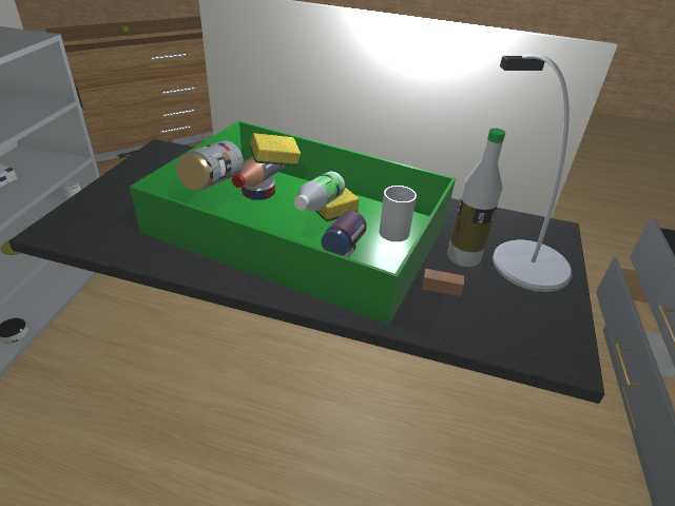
* **depth to the mug at column 397, row 213:** 43 inches.
* **pixel column 157, row 208 camera range:** 41 inches.
* **distance from camera to pixel column 583, row 54:** 53 inches.
* **depth reading for the jar at column 209, row 164:** 41 inches.
* **the bottle at column 254, row 173 depth from viewpoint:** 46 inches.
* **pixel column 346, row 246 depth estimate:** 38 inches.
* **depth of pixel column 558, row 281:** 41 inches.
* **deeper of pixel column 386, row 317 and pixel column 296, row 63:** Pixel column 296, row 63.
